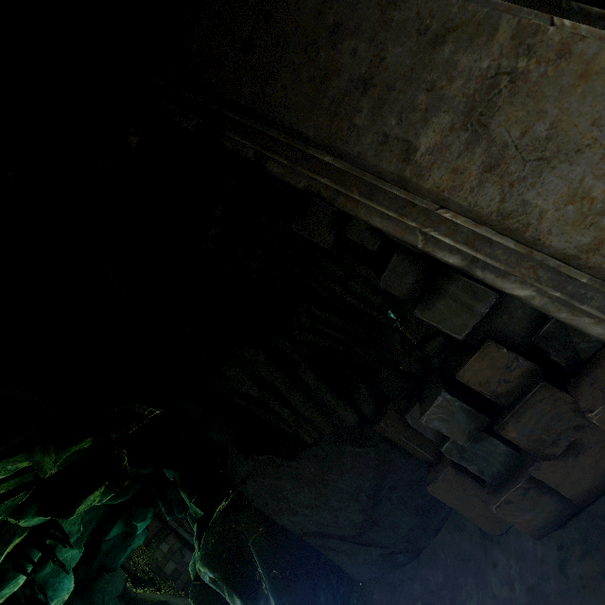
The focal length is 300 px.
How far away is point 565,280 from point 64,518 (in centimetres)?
1558

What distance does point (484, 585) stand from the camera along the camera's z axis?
8.54 ft

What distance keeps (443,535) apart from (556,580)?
131 cm

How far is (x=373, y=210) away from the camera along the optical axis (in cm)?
124

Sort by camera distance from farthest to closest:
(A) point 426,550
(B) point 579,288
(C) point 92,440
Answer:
(C) point 92,440 → (A) point 426,550 → (B) point 579,288

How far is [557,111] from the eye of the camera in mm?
827

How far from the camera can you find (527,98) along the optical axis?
2.77 feet

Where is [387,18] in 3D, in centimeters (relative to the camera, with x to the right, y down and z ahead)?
(26, -86, 92)

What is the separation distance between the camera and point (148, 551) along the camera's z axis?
2691cm

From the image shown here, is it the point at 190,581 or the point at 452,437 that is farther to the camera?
the point at 190,581

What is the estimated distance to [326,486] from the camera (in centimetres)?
373

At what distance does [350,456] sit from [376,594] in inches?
78.7

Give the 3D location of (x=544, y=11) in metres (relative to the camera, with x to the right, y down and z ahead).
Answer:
(0.71, -0.86, 0.89)

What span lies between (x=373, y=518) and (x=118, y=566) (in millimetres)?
25317

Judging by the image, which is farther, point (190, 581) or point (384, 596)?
point (190, 581)

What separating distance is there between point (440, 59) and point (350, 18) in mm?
317

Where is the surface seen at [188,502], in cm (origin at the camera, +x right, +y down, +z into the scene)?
(-535, 939, 1421)

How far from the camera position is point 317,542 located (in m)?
4.21

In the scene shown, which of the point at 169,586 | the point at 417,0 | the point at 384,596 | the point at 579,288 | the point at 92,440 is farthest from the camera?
the point at 169,586

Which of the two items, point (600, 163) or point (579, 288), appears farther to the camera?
point (579, 288)

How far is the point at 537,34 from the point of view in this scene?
803 mm

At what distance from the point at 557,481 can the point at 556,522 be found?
387 millimetres

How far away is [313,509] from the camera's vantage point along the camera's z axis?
3.95 meters
